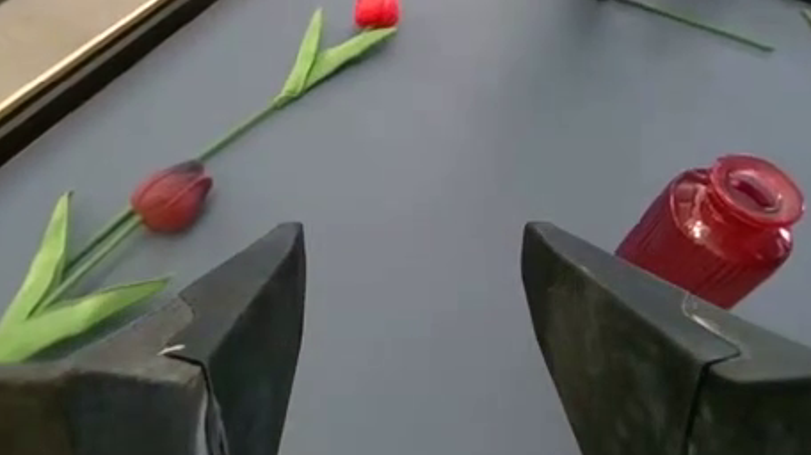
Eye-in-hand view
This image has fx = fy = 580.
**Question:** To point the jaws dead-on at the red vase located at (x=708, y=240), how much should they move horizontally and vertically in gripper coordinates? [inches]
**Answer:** Right 5.1 inches, then down 2.2 inches

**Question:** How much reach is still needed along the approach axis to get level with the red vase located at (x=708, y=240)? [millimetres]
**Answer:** About 108 millimetres

